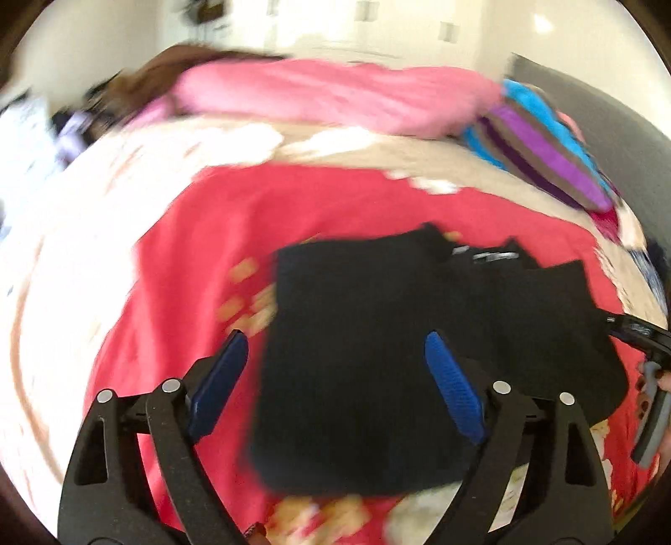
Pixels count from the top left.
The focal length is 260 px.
Checking the surface at (544, 214) against the red floral blanket located at (201, 260), the one with less depth is the red floral blanket located at (201, 260).
The distance between the lens and the surface at (133, 386) is 139 mm.
Of the two, the surface at (282, 81) and the surface at (434, 284), the one nearest the camera is the surface at (434, 284).
The camera sees the surface at (136, 203) at a depth of 299 mm.
The surface at (458, 145) appears at a camera distance of 653 mm.
The distance between the camera and the surface at (315, 413) comes out to 144 mm.
The distance from the red floral blanket located at (201, 260) to the surface at (458, 145) is 750 mm.
A straight line from the surface at (282, 81) to the surface at (133, 386) would be 693 mm long.
